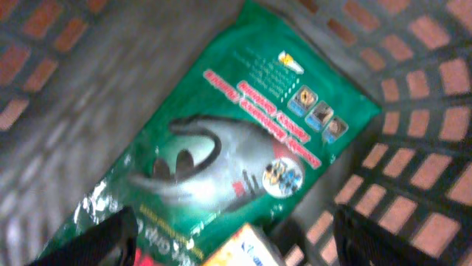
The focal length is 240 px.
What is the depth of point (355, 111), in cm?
18.5
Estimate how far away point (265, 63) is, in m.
0.183
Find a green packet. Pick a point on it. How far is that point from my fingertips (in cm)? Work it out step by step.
Where the fingertips would meet: pixel (234, 218), depth ≈ 9.5 cm
Green packet: pixel (261, 115), depth ≈ 18.5 cm
Forward = object depth - fingertip depth = 18.5 - 9.5 = 9.0 cm
Right of the fingertips ≈ 2.0 cm
Down from the fingertips ≈ -4.8 cm
Total distance = sqrt(forward^2 + right^2 + down^2) = sqrt(9.0^2 + 2.0^2 + (-4.8)^2) = 10.4 cm
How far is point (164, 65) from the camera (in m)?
0.198
